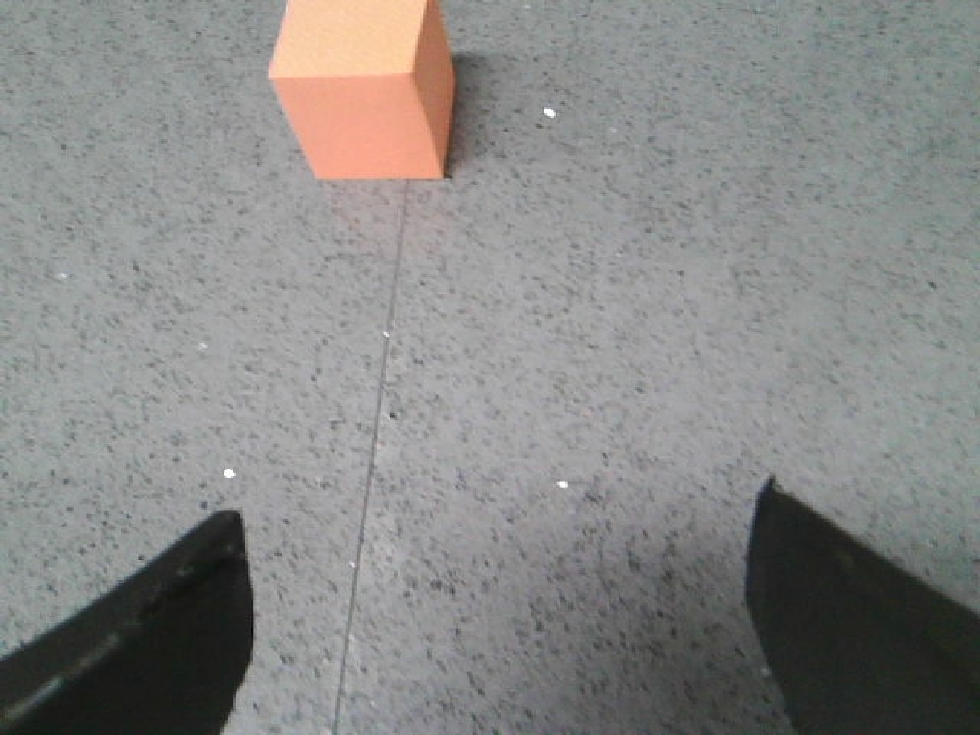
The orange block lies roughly 0.233 m from the fingertips.
